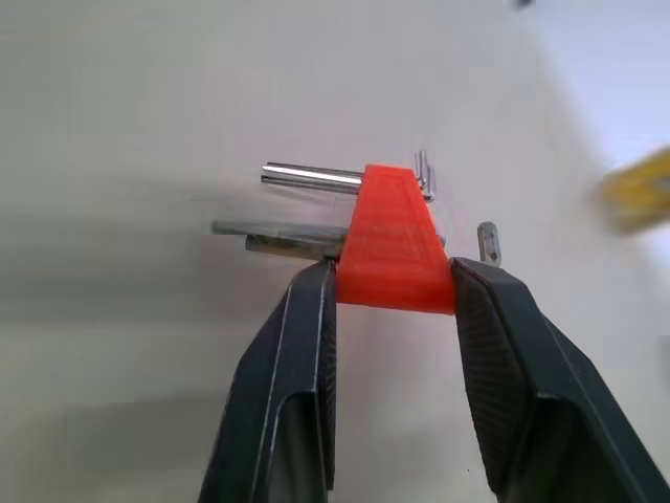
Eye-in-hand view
From the camera, how far is point [449, 268]? [cm] A rough figure will do. Around 9 centimeters.
From the camera, how far is point [386, 199]? [cm] A rough figure will do. Around 12 centimeters.
From the camera, how far is point [526, 324]? [cm] A rough figure will do. Around 7 centimeters.
From the camera, how far is the hex key holder at [394, 242]? [cm] A rough figure will do. Around 10 centimeters.
